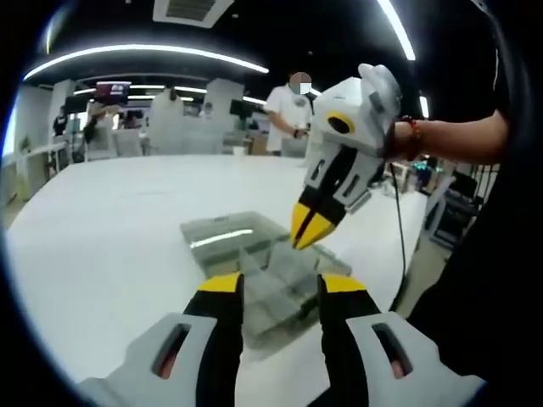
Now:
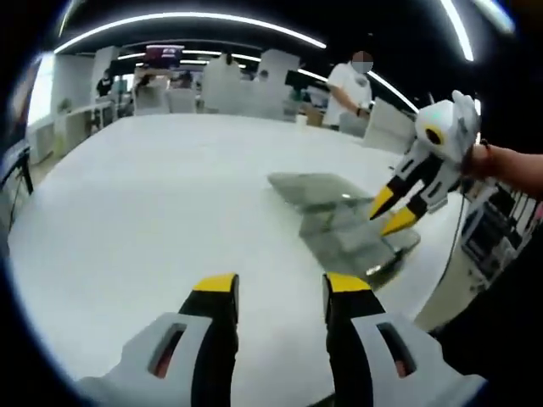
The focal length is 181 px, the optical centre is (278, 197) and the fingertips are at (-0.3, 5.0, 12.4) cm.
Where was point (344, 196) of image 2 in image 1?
[278, 231]
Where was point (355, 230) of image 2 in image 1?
[291, 262]
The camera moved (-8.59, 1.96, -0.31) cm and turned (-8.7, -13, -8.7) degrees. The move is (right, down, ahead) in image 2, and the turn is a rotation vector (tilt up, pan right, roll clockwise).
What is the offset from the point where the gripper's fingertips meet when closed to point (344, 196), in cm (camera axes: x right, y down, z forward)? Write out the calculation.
Match in image 1: (278, 231)
Lens distortion: too large to triangulate
Depth: about 33.5 cm
Right of the camera: about 12.8 cm
Down from the camera: about -0.2 cm
From the fingertips = (right, down, depth) - fingertips = (12.8, -0.2, 33.5) - (-0.3, 5.0, 12.4) = (13.1, -5.2, 21.1) cm
Between the fingers? no
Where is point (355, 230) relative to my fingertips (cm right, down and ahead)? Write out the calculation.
Match in image 1: (291, 262)
Lens distortion: too large to triangulate
Depth: about 27.9 cm
Right of the camera: about 12.7 cm
Down from the camera: about 5.5 cm
From the fingertips = (right, down, depth) - fingertips = (12.7, 5.5, 27.9) - (-0.3, 5.0, 12.4) = (13.0, 0.5, 15.5) cm
Between the fingers? no
